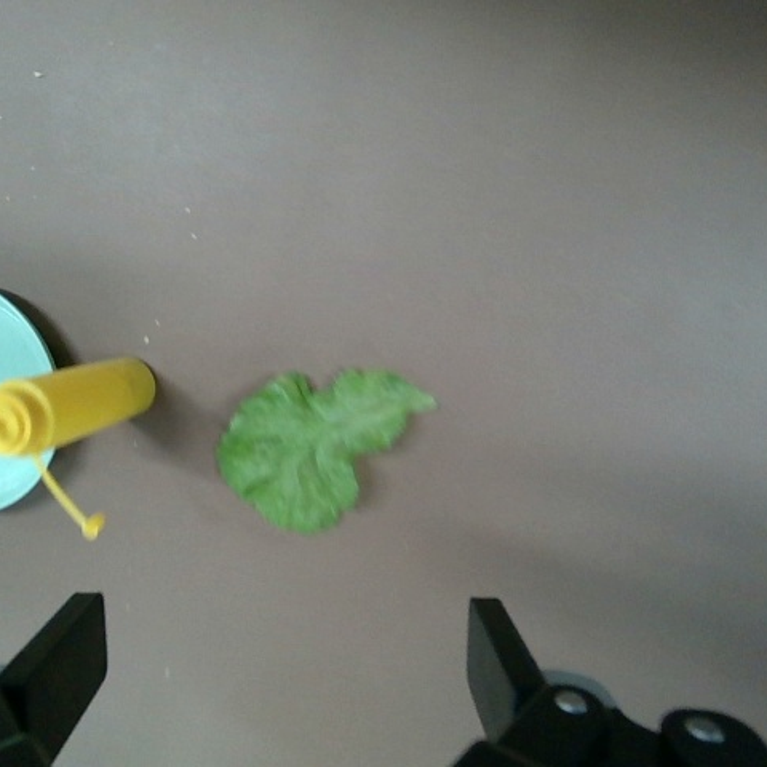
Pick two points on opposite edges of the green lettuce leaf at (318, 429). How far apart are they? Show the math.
Physical size ~ 13.8 cm
Endpoints: (255, 506), (366, 371)
Size in the image = sqrt((366 - 255)**2 + (506 - 371)**2) = 175 px
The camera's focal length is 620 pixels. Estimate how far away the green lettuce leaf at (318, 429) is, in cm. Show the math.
Depth = focal length * physical size / size in the image = 620 * 13.8 / 175 = 48.9 cm
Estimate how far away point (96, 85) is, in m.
0.462
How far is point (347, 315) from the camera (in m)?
0.457
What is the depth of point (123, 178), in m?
0.470
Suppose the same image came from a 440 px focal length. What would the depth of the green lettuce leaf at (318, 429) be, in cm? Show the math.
Depth = focal length * physical size / size in the image = 440 * 13.8 / 175 = 34.7 cm
